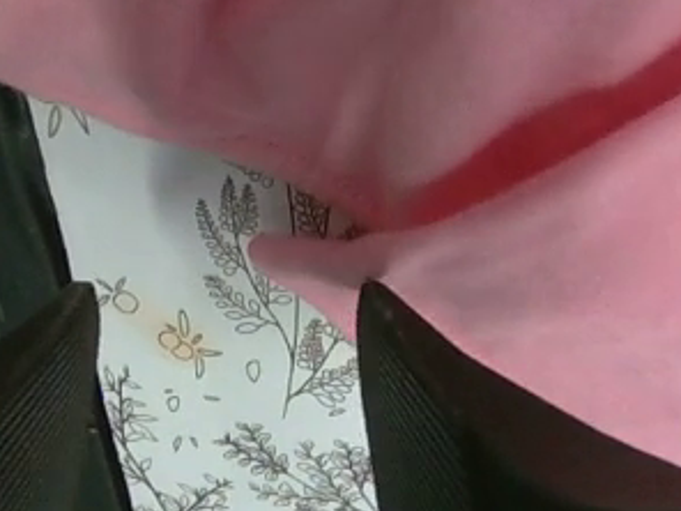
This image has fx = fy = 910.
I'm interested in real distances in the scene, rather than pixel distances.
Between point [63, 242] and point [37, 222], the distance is 0.7 centimeters.
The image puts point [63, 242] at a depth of 17.8 centimeters.
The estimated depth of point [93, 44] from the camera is 11.7 centimeters.
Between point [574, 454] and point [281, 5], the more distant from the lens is point [281, 5].
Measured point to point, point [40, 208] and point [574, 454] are 12.2 centimeters apart.
